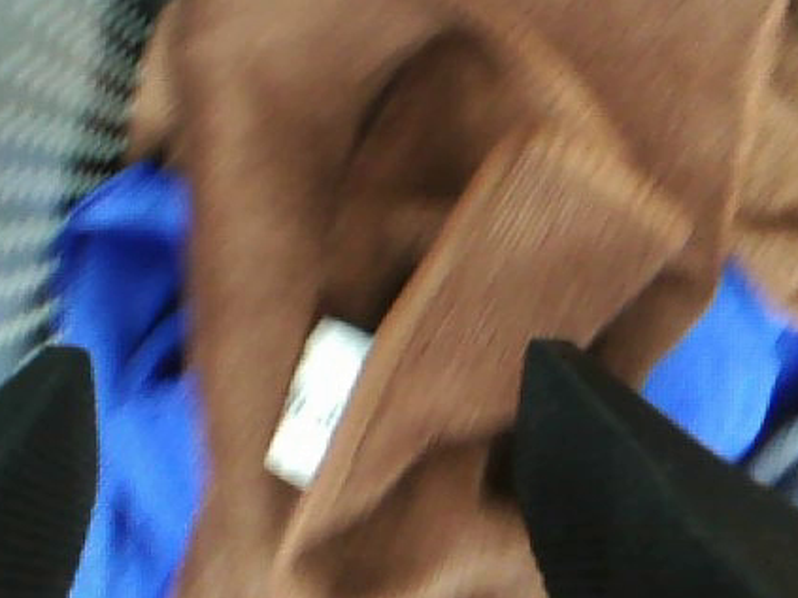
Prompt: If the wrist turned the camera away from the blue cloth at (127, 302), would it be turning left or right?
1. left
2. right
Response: 2. right

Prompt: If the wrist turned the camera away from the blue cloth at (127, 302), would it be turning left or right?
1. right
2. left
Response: 1. right

